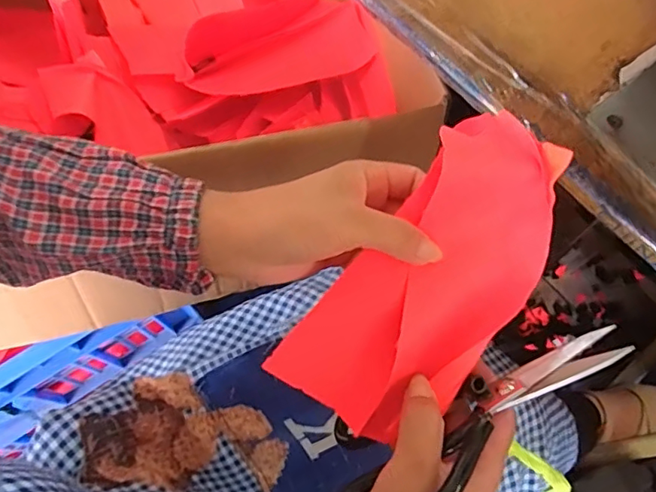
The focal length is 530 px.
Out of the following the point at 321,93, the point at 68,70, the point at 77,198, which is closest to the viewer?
the point at 77,198

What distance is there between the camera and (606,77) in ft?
1.25

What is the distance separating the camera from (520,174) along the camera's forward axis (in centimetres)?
29.0

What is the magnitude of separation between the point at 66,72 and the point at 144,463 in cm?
36.1

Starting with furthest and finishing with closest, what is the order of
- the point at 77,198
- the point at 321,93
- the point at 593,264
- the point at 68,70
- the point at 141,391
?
the point at 593,264 > the point at 321,93 > the point at 68,70 > the point at 141,391 > the point at 77,198

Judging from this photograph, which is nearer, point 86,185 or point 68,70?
point 86,185

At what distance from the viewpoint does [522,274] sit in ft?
0.98

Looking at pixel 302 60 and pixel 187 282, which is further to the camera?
pixel 302 60

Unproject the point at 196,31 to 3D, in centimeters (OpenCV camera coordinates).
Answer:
(-12.5, -20.6, 51.3)

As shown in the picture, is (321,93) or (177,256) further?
(321,93)

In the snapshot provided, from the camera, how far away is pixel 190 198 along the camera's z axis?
292 millimetres

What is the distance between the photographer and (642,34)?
39.3 centimetres

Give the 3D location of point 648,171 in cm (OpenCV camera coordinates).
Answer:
(21.2, -4.9, 34.7)

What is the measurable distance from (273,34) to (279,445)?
417 mm

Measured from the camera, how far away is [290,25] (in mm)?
587

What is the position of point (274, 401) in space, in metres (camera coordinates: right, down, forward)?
(-0.043, 0.128, 0.440)

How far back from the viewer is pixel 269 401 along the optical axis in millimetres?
440

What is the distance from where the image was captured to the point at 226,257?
29.9 cm

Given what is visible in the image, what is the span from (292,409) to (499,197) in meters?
0.25

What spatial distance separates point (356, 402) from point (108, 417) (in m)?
0.20

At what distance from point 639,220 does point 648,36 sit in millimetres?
156

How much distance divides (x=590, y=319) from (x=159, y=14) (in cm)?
96.1

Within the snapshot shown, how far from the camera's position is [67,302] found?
467mm
